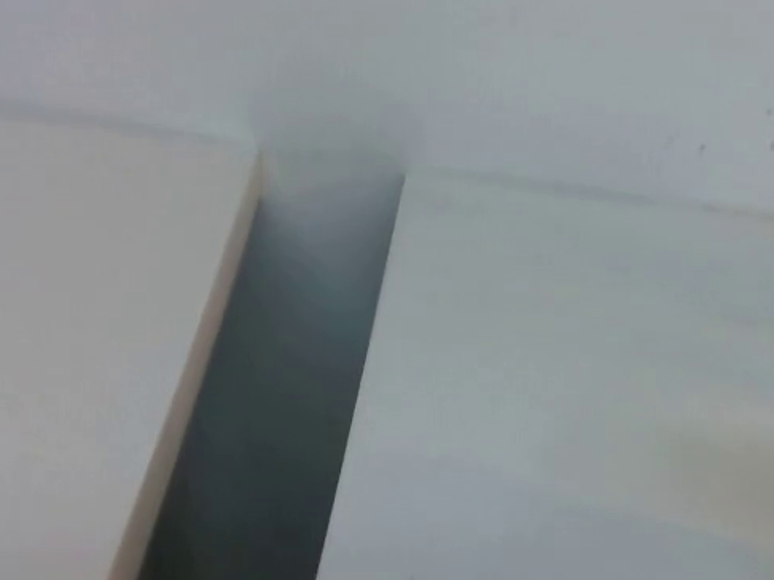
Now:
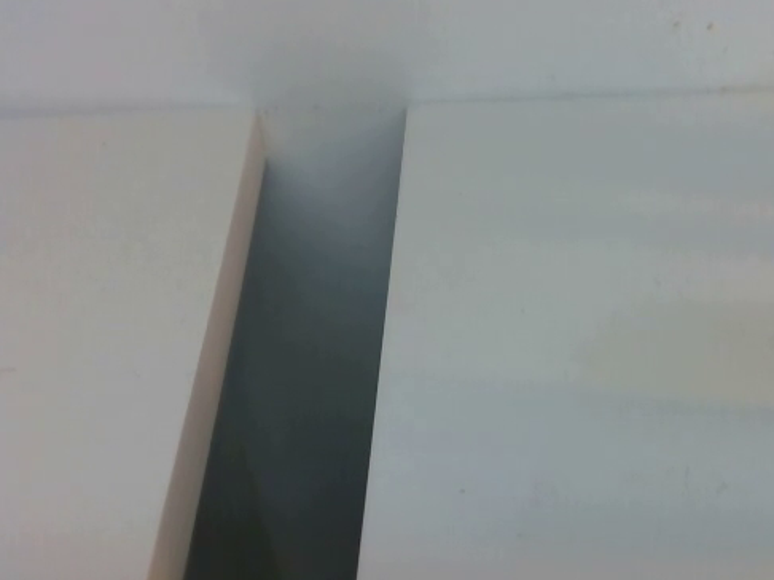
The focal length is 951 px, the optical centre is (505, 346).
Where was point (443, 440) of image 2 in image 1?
[404, 521]
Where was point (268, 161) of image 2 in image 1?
[261, 200]
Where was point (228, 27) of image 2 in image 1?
[249, 71]
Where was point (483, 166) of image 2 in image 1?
[474, 246]
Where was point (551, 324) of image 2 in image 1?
[520, 417]
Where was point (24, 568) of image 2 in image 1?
out of view
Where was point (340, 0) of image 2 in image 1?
[361, 65]
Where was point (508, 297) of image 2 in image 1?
[483, 383]
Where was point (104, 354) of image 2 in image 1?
[82, 382]
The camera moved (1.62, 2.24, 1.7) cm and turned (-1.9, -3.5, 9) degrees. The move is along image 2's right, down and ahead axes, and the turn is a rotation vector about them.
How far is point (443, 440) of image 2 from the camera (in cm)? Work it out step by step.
Match in image 1: (404, 521)
Lens distortion: small
Without the rotation = (404, 521) rotated by (1.9, 3.5, -9) degrees = (488, 497)
Parallax in y = 497 - 440 = 57 px
Pixels from centre = 497 - 346 = 151 px
Depth = (focal length · move down - pixels from centre · move ahead) / parallax = (951 · 2.24 - 151 · 1.7) / 57 = (2130.24 - 256.7) / 57 = 1873.54 / 57 = 32.9 cm
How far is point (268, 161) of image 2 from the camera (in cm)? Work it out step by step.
Match in image 1: (261, 200)
Lens distortion: small
Without the rotation = (261, 200) rotated by (1.9, 3.5, -9) degrees = (299, 205)
Parallax in y = 205 - 161 = 44 px
Pixels from centre = 205 - 346 = -141 px
Depth = (focal length · move down - pixels from centre · move ahead) / parallax = (951 · 2.24 - (-141) · 1.7) / 44 = (2130.24 - (-239.7)) / 44 = 2369.94 / 44 = 53.9 cm
